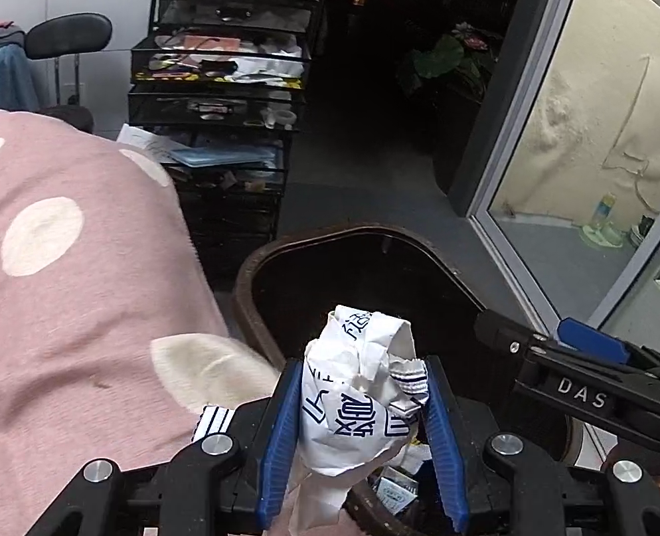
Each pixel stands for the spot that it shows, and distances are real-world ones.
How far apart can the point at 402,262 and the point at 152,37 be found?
68.3 cm

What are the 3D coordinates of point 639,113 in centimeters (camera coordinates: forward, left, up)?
(144.2, -147.5, 75.1)

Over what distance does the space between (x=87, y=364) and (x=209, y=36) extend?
2.372ft

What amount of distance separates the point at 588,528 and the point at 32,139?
0.465m

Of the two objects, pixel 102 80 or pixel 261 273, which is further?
pixel 102 80

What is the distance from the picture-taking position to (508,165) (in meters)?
1.549

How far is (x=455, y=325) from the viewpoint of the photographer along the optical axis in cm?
39.3

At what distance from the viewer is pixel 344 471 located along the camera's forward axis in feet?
0.336

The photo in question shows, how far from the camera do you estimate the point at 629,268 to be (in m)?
0.896

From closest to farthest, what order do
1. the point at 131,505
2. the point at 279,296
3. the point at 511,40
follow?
the point at 131,505 < the point at 279,296 < the point at 511,40

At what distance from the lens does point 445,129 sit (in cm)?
205.9

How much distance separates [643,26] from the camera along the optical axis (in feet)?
3.718

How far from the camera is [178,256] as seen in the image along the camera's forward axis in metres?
0.297

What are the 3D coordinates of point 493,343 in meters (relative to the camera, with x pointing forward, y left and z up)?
(0.202, -0.086, -0.040)

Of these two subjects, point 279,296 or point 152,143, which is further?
point 152,143

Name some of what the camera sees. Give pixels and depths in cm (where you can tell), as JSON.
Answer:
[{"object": "black wire mesh trolley", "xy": [224, 84]}, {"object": "dark brown plastic trash bin", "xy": [256, 284], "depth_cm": 34.0}, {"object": "glass door", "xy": [628, 84]}]

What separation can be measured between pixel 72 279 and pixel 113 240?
1.71 inches

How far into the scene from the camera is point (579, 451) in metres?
0.254
